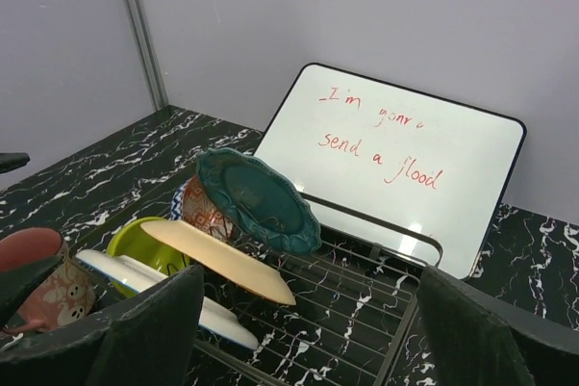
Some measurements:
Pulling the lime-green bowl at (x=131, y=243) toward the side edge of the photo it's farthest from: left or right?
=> Right
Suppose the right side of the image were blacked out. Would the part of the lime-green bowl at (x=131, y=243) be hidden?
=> No
